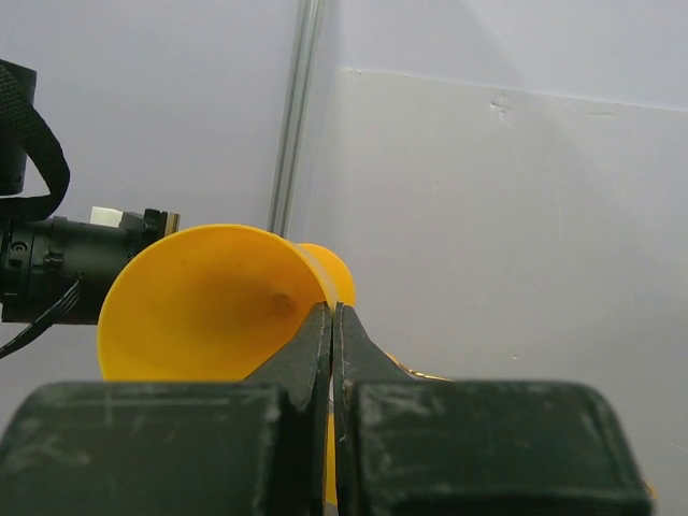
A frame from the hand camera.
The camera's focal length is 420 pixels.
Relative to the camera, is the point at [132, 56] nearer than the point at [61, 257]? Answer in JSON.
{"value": false}
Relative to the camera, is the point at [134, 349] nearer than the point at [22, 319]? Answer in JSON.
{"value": true}
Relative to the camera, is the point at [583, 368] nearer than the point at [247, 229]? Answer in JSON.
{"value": false}
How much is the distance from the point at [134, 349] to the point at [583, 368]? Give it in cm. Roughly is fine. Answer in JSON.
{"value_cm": 56}
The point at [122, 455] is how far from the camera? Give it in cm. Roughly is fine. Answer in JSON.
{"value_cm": 3}
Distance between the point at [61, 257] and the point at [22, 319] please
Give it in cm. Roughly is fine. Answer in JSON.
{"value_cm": 4}
